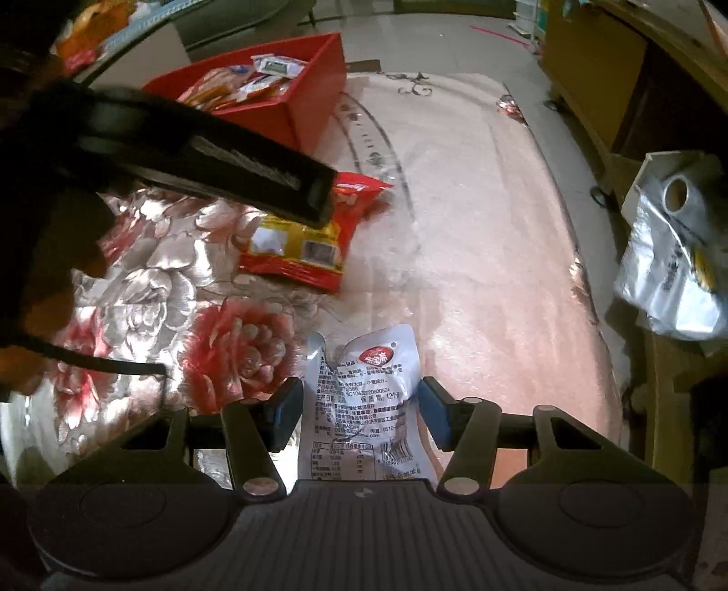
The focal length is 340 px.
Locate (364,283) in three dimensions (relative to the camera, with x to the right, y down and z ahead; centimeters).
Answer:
(0.1, -1.5, 20.9)

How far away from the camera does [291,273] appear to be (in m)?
0.208

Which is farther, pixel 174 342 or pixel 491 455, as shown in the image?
pixel 174 342

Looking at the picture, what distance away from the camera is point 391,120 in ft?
0.940

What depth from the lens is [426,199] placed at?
0.235 metres

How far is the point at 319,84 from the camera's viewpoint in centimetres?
25.9

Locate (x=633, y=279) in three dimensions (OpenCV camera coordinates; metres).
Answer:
(0.336, -0.036, 0.322)

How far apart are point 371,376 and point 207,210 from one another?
21.4 centimetres

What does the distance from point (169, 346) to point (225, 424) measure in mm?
163

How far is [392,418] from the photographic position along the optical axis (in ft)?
0.435

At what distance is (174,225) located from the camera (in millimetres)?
259

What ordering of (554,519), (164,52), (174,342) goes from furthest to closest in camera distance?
(164,52)
(174,342)
(554,519)

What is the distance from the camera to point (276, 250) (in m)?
0.213

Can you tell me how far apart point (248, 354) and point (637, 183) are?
0.483 meters

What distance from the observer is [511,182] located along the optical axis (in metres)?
0.234

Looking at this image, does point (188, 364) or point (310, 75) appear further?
point (310, 75)

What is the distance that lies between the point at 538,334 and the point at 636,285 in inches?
10.80

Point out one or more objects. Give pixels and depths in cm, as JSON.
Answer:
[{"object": "white printed sachet", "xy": [364, 400], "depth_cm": 13.5}, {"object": "red box", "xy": [314, 105], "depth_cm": 25.6}]
